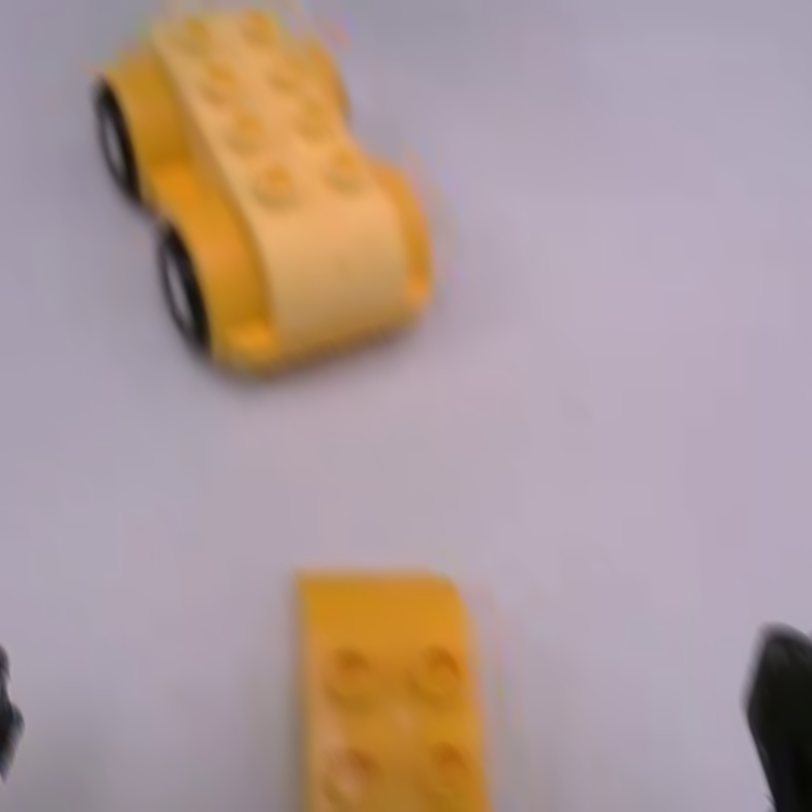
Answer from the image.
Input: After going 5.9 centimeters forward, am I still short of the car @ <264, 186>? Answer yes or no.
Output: yes
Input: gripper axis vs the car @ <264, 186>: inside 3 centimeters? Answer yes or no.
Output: no
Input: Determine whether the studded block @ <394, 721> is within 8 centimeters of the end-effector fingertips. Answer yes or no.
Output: yes
